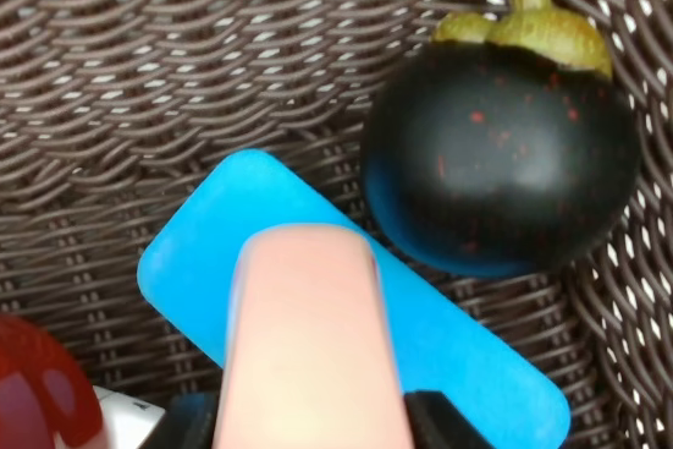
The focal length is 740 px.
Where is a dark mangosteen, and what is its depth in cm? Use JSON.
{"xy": [502, 160], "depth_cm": 15.4}
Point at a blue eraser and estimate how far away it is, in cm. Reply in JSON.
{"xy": [197, 270], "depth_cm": 19.6}
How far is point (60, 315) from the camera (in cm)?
21.5
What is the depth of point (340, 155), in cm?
22.3
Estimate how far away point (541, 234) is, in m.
0.160
